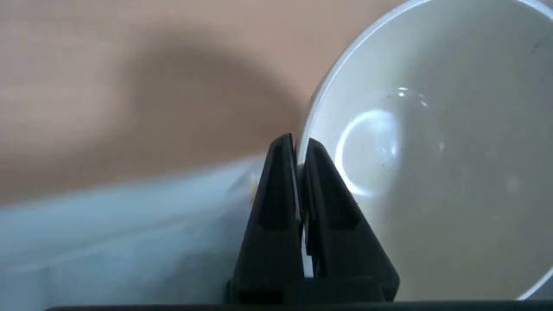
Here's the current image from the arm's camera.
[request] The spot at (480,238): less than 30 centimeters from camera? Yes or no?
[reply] yes
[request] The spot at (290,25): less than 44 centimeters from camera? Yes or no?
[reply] yes
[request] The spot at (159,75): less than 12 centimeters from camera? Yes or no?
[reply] no
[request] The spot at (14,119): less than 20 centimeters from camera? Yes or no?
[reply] yes
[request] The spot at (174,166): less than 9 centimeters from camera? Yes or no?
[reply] no
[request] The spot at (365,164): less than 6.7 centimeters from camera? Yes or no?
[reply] no
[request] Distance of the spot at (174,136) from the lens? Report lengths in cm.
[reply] 17 centimeters
